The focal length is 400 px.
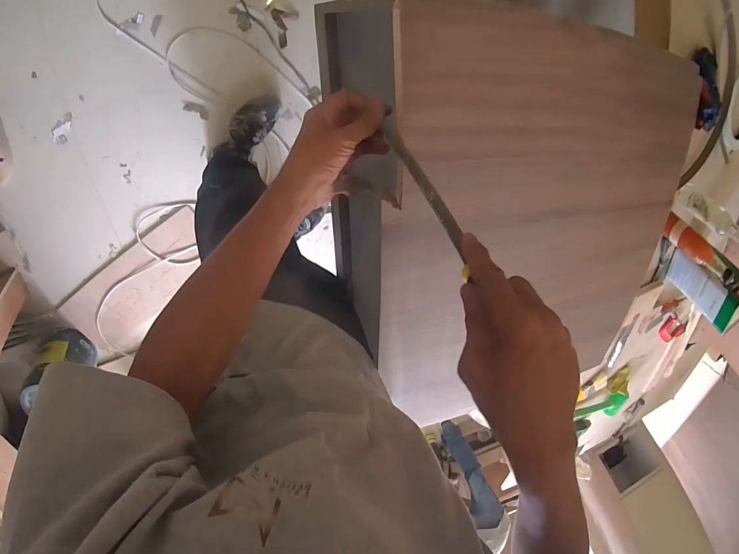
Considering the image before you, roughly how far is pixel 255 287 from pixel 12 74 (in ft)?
3.69

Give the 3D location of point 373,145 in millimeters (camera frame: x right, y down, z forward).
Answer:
(6, -147, 431)

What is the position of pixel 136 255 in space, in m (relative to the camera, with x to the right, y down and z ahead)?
(-0.774, -0.086, 1.174)

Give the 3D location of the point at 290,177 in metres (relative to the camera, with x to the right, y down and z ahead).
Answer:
(-0.073, -0.096, 0.369)

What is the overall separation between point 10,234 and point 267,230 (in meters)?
1.27

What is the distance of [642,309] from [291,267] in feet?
3.04

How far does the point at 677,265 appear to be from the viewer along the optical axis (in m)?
0.80

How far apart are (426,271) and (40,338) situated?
152.9 centimetres

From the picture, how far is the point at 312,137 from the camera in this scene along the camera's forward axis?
377mm

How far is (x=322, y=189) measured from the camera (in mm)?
393

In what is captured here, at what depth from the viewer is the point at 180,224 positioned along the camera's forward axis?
118.7 cm

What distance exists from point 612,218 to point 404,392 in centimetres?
44.4

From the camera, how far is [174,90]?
94.0 centimetres

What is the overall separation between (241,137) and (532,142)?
0.82 meters

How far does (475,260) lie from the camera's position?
0.30 m

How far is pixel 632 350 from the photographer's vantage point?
3.320ft

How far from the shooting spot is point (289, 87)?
107.9 cm

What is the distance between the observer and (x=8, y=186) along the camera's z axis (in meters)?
0.86
